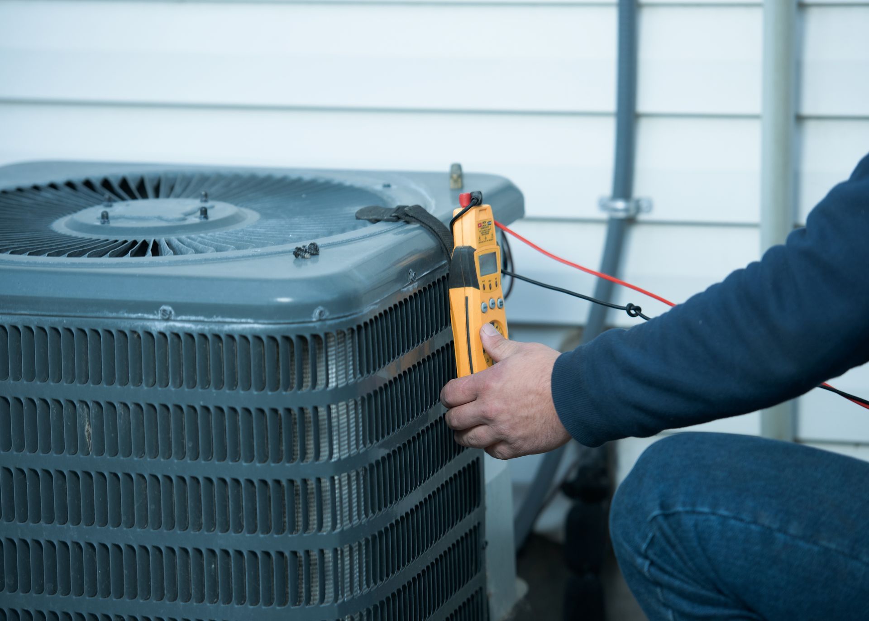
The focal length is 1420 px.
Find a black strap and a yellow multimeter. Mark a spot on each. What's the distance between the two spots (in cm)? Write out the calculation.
Black strap: pixel (410, 218), depth ≈ 125.7 cm
Yellow multimeter: pixel (474, 284), depth ≈ 121.2 cm
Gap across the image ≈ 8.1 cm
Depth gap = 125.7 - 121.2 = 4.5 cm
Straight-line distance = √(gap across the image² + depth gap²) = √(8.1² + 4.5²) = 9.3 cm
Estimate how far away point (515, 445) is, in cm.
119.0
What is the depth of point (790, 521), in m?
1.072
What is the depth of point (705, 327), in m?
1.064
